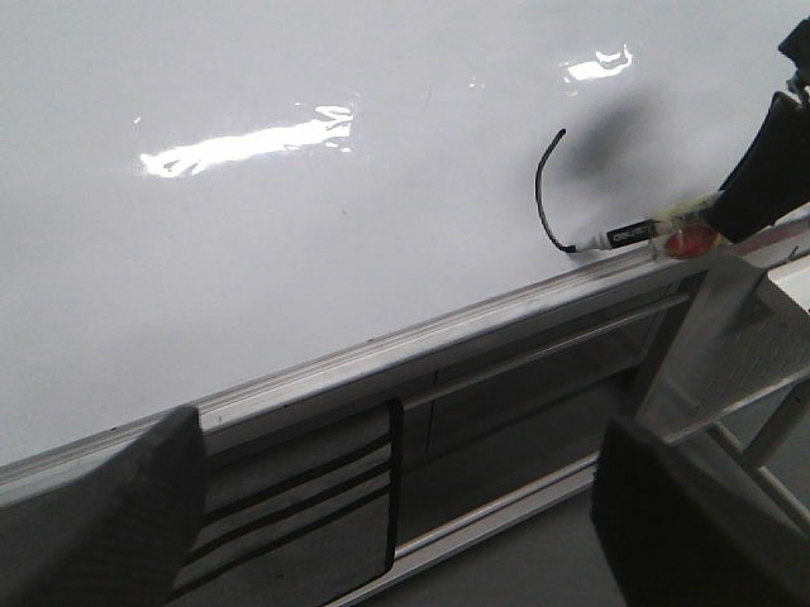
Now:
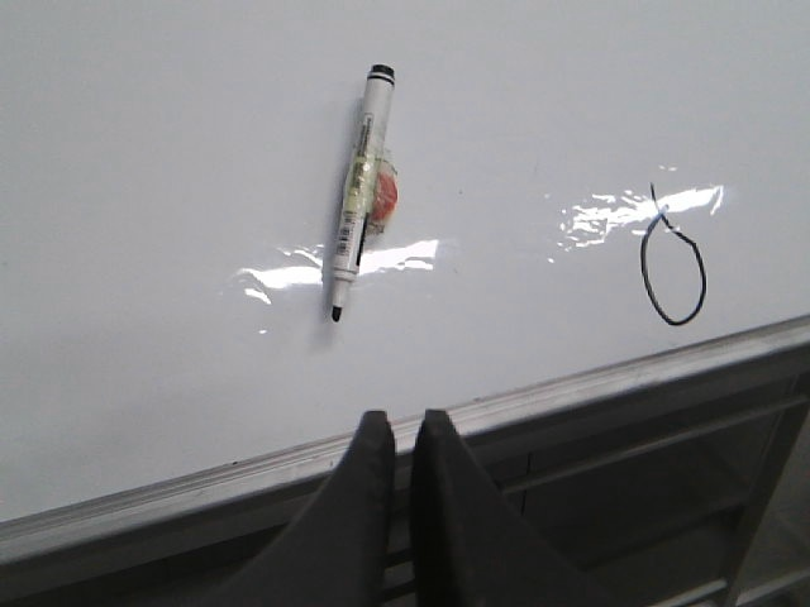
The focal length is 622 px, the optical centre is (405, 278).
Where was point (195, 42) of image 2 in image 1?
out of view
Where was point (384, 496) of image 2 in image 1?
on the gripper
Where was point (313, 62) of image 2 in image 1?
out of view
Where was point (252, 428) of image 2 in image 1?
[129, 391]
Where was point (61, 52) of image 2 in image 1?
out of view
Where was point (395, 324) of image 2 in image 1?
[281, 271]
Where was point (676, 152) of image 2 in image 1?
[574, 69]
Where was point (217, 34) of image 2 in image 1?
out of view
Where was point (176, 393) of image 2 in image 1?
[36, 365]
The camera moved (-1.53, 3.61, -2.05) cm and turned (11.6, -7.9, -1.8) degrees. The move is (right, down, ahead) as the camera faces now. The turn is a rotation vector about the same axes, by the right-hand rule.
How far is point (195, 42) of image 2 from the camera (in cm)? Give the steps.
In image 1: out of view, so can't triangulate
Depth ≈ 32.9 cm
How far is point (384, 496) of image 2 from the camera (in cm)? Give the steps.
In image 1: it moves with the camera, so can't triangulate
Depth ≈ 8.4 cm
